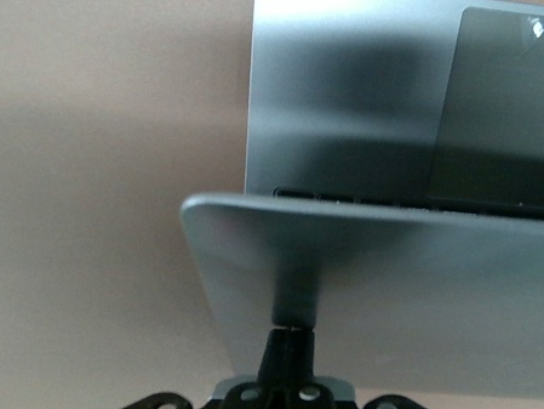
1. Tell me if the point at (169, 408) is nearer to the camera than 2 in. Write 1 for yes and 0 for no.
0
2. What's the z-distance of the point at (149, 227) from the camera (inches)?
9.5 in
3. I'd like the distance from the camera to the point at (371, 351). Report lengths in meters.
0.203 m
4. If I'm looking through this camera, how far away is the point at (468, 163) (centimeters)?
20.7 cm
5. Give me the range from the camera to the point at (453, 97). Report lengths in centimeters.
19.4 cm
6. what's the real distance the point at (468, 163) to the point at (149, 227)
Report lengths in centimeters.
15.7 cm
